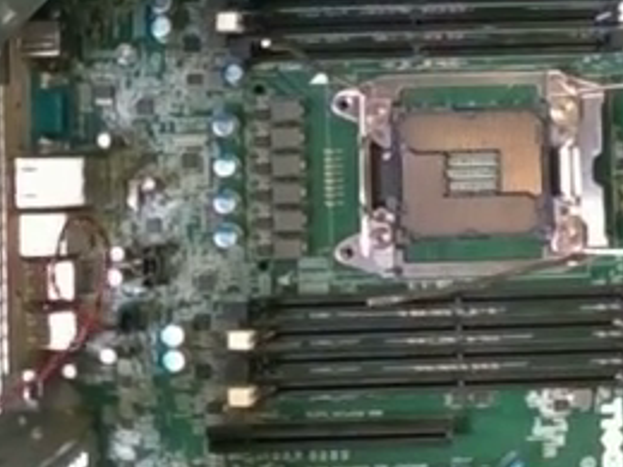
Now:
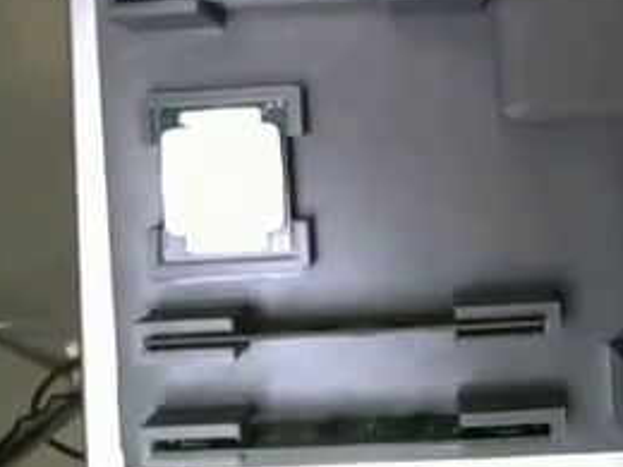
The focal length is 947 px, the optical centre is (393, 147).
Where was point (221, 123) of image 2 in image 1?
out of view
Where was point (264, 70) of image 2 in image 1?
out of view
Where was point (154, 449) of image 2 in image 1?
out of view
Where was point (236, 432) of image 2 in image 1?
out of view
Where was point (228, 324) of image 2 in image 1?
out of view
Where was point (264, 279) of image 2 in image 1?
out of view
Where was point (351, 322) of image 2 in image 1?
out of view
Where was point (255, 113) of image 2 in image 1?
out of view
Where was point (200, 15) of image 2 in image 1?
out of view
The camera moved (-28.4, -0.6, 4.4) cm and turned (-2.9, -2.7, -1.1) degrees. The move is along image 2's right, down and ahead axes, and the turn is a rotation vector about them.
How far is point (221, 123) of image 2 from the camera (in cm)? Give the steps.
Match in image 1: out of view, so can't triangulate
Depth ≈ 32.9 cm
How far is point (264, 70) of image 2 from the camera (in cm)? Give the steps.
Match in image 1: out of view, so can't triangulate
Depth ≈ 34.1 cm
